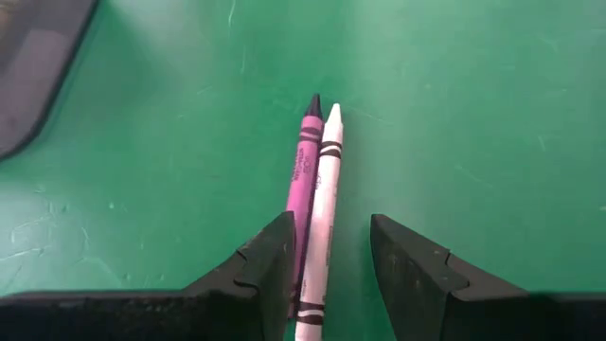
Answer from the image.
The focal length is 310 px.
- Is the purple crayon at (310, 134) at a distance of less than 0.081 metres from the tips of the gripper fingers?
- Yep
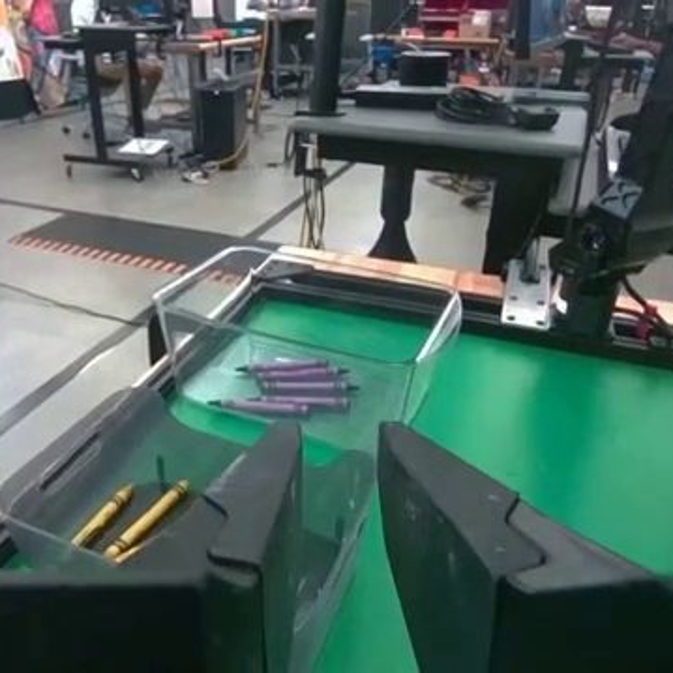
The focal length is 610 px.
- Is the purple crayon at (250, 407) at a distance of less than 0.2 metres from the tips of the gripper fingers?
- Nope
